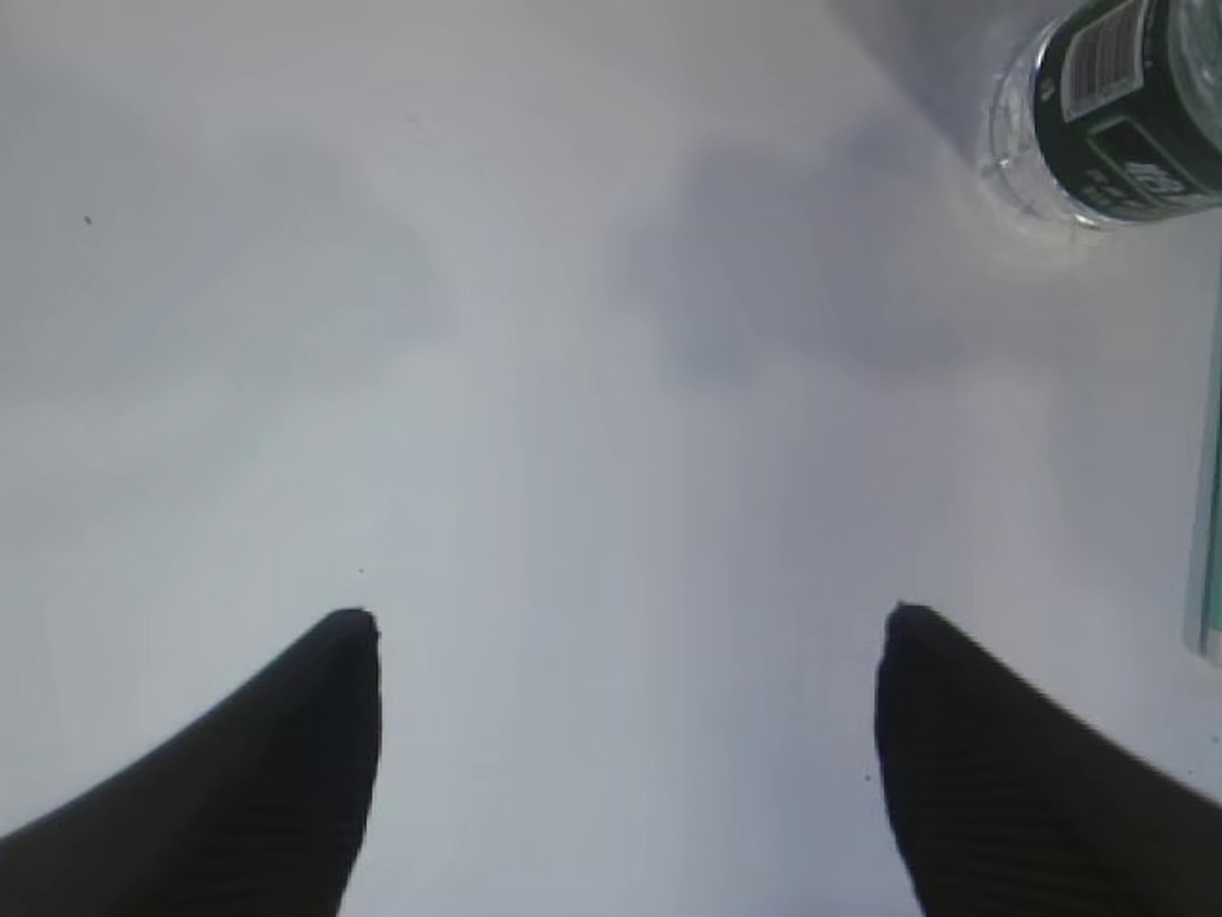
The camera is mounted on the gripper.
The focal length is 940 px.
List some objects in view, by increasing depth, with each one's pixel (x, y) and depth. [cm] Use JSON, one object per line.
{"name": "clear plastic bottle", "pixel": [1110, 115], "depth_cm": 20.9}
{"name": "green strip", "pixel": [1211, 612], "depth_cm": 28.1}

